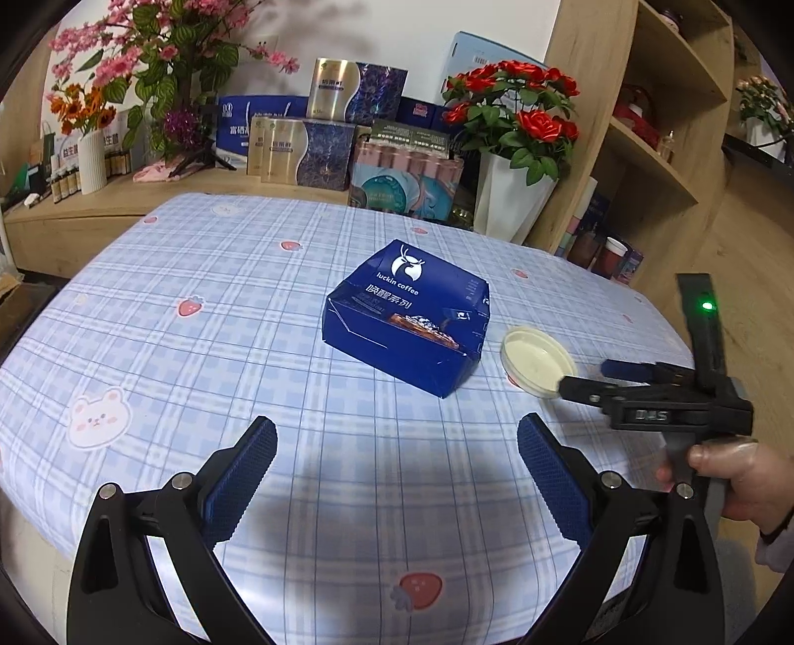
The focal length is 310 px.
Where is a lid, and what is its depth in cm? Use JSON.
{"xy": [536, 361], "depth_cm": 29.9}
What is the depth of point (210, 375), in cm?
19.8
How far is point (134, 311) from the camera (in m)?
0.218
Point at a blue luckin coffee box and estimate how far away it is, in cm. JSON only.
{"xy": [409, 314], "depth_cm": 28.4}
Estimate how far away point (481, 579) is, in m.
0.132
